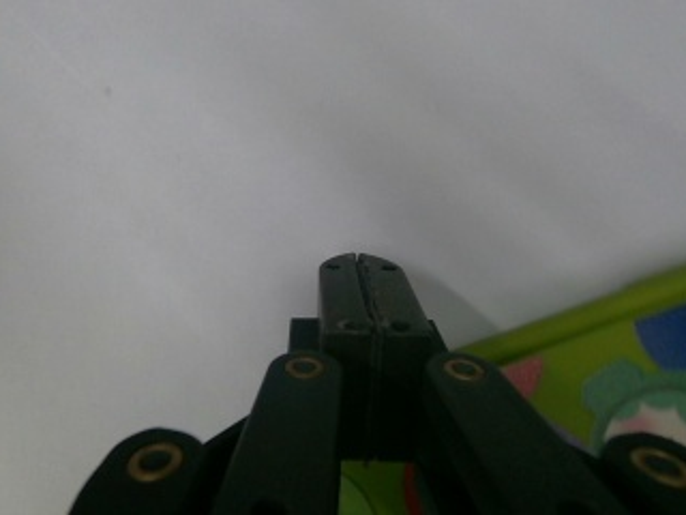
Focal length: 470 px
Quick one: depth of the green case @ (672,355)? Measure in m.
0.113 metres
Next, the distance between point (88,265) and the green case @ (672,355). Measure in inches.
5.7 inches
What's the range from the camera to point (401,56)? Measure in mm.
133 millimetres
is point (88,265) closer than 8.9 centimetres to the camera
no
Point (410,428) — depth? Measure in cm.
7.9 centimetres
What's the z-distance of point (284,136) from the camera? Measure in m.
0.127 metres
